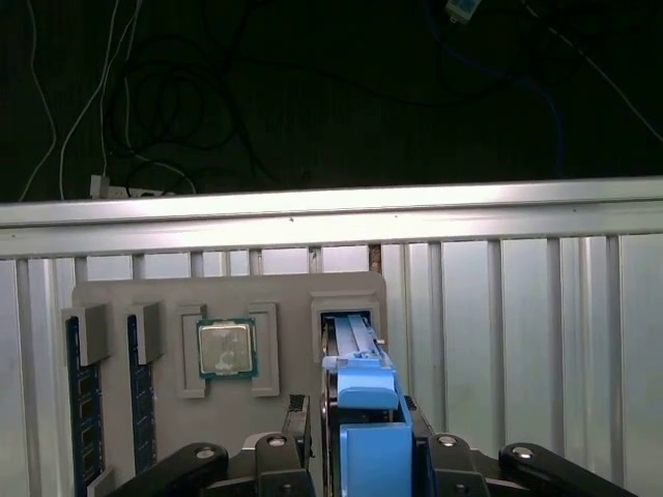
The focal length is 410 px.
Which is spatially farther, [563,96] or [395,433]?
[563,96]

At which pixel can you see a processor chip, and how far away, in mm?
(226, 348), 258 mm

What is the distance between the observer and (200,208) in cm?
27.6

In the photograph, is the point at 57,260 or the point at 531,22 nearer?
the point at 57,260

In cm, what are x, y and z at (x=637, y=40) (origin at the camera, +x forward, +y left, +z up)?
(110.7, -83.6, 58.1)

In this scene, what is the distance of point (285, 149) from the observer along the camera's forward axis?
1.119 meters

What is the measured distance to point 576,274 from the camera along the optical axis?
0.904 feet

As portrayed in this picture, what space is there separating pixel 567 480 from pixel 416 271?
18.8 cm

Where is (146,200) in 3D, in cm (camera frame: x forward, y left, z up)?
(27.7, 12.6, 3.6)

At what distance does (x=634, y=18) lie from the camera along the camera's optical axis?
1.104 meters

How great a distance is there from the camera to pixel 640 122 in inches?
43.89

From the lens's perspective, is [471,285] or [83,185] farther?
[83,185]

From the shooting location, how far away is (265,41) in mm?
1114

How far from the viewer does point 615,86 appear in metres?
1.112

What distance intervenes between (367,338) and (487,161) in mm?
1060

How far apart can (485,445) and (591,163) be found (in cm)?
110.5

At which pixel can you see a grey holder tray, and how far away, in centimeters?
(342,290), 26.8 centimeters

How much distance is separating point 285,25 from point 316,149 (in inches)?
13.82

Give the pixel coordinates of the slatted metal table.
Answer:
(518, 311)

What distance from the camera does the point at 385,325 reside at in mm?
273

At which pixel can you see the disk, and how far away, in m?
[355, 357], 0.150 m
